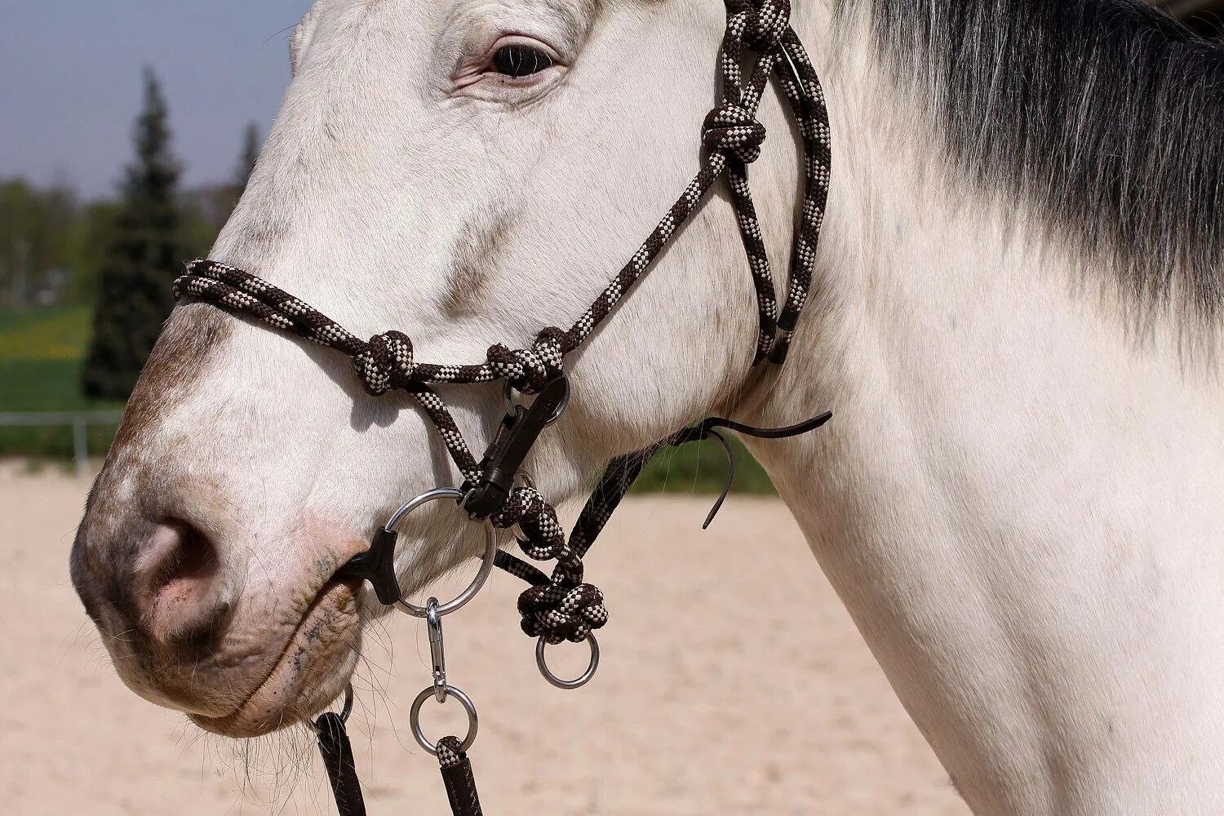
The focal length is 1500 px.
To grasp the rope knot near (529, 362), what opening width is needed? Tell me briefly.

About 2.9 centimeters, judging by the image.

From this photo, how wide is the metal ring near (484, 563)? Tell me briefly.

8.1 centimeters or so.

If I'm looking through this camera, how far away is the metal ring near (484, 563)? Tell me briefly.

Close to 103.3 centimeters.

Work out how long the rope knot near (529, 362) is. Tell me briefly.

My estimate is 4.6 centimeters.

